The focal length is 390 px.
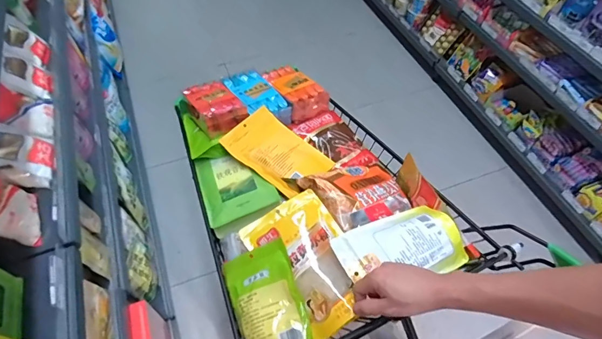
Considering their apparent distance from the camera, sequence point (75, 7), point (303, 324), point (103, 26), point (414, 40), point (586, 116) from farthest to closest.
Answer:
point (414, 40) > point (103, 26) > point (75, 7) > point (586, 116) > point (303, 324)

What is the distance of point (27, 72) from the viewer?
40.23 inches

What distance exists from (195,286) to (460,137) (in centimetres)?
140.5

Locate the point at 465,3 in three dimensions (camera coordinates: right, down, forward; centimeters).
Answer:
(78.5, -79.2, 184.2)

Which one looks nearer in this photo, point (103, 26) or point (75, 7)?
point (75, 7)

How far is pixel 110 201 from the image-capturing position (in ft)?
4.101

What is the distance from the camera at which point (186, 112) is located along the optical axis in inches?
39.54

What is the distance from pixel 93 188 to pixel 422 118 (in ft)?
4.933

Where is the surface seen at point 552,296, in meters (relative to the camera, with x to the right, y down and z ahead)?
(0.260, 0.131, 0.399)

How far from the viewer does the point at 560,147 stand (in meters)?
1.563

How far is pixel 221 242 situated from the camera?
0.779m

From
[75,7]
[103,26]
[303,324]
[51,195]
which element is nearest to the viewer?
[303,324]

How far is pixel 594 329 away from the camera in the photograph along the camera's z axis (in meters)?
0.379

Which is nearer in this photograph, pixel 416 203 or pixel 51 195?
pixel 416 203

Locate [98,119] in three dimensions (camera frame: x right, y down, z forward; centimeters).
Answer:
(-76.7, -19.1, 146.1)

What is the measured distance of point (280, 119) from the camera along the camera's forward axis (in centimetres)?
93.4

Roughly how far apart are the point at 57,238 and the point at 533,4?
5.774ft

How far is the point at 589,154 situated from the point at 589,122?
0.152 m

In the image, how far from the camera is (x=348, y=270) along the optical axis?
2.017 ft

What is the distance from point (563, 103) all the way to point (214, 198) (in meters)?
1.389

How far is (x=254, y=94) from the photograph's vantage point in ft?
3.125

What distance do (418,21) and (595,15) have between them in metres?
0.964

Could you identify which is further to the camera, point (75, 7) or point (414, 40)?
point (414, 40)
